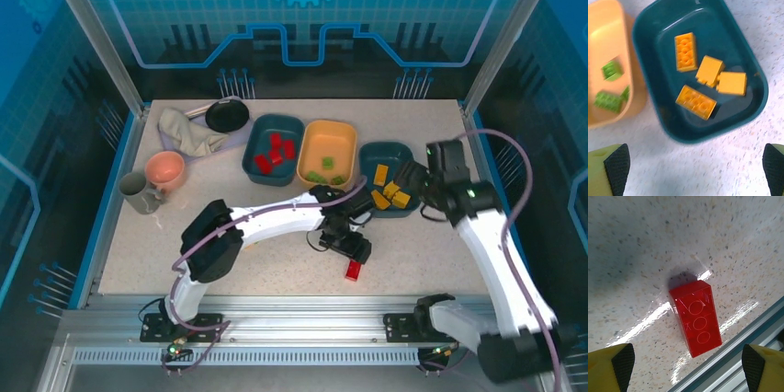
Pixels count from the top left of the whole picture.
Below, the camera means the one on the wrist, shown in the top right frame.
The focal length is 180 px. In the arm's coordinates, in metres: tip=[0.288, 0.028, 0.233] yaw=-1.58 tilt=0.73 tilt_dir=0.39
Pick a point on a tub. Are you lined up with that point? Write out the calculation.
Tub: pixel (716, 27)
Spot straight below the gripper: (740, 133)
Error right in the image ≈ -0.032 m
Error up in the image ≈ 0.190 m
Image right, in the arm's axes = (cos(yaw), sin(yaw)) = (cos(-1.58), sin(-1.58)) = (-0.009, -1.000)
Image up, in the arm's axes = (-sin(yaw), cos(yaw)) = (1.000, -0.009)
Move = error right · image right + error up · image up = -0.032 · (-0.009, -1.000) + 0.190 · (1.000, -0.009) = (0.190, 0.030) m
Target = tip + move = (0.288, 0.028) + (0.190, 0.030) = (0.478, 0.058) m
Length of the move = √(0.190² + 0.030²) = 0.192 m
Lined up (within 0.02 m)? 0.192 ≥ 0.02, so no
